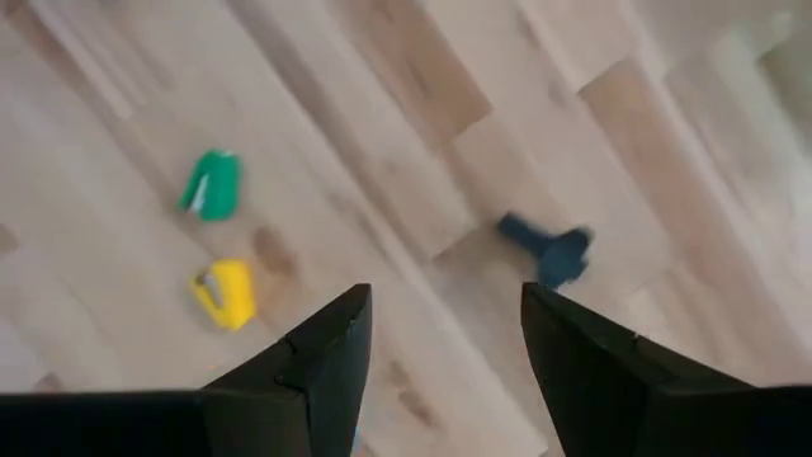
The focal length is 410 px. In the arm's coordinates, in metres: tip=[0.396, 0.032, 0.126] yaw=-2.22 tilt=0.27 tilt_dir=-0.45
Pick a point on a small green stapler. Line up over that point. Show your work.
Small green stapler: at (211, 187)
Where the gripper would land: (444, 237)
Offset right in the image: about -0.128 m
Offset up in the image: about 0.031 m
Image right, in the arm's axes = (cos(yaw), sin(yaw)) = (cos(-2.22), sin(-2.22)) = (-0.605, -0.797)
Image up, in the arm's axes = (-sin(yaw), cos(yaw)) = (0.797, -0.605)
Move = offset right * image right + offset up * image up = -0.128 * (-0.605, -0.797) + 0.031 * (0.797, -0.605) = (0.102, 0.083) m
Goal = tip + move = (0.396, 0.032) + (0.102, 0.083) = (0.498, 0.115) m
Length of the move = sqrt(0.102^2 + 0.083^2) = 0.132 m
Already lined up (within 0.02 m)? 0.132 >= 0.02, so no
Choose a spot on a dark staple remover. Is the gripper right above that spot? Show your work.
Dark staple remover: at (550, 248)
Where the gripper would land: (444, 237)
Offset right in the image: about 0.053 m
Offset up in the image: about 0.000 m
Image right, in the arm's axes = (cos(yaw), sin(yaw)) = (cos(-2.22), sin(-2.22)) = (-0.605, -0.797)
Image up, in the arm's axes = (-sin(yaw), cos(yaw)) = (0.797, -0.605)
Move = offset right * image right + offset up * image up = 0.053 * (-0.605, -0.797) + 0.000 * (0.797, -0.605) = (-0.032, -0.042) m
Goal = tip + move = (0.396, 0.032) + (-0.032, -0.042) = (0.364, -0.010) m
Length of the move = sqrt((-0.032)^2 + (-0.042)^2) = 0.053 m
Lined up (within 0.02 m)? 0.053 >= 0.02, so no
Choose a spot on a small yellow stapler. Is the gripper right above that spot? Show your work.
Small yellow stapler: at (227, 295)
Where the gripper would land: (444, 237)
Offset right in the image: about -0.122 m
Offset up in the image: about -0.030 m
Image right, in the arm's axes = (cos(yaw), sin(yaw)) = (cos(-2.22), sin(-2.22)) = (-0.605, -0.797)
Image up, in the arm's axes = (-sin(yaw), cos(yaw)) = (0.797, -0.605)
Move = offset right * image right + offset up * image up = -0.122 * (-0.605, -0.797) + (-0.030) * (0.797, -0.605) = (0.050, 0.115) m
Goal = tip + move = (0.396, 0.032) + (0.050, 0.115) = (0.446, 0.147) m
Length of the move = sqrt(0.050^2 + 0.115^2) = 0.125 m
Lined up (within 0.02 m)? 0.125 >= 0.02, so no
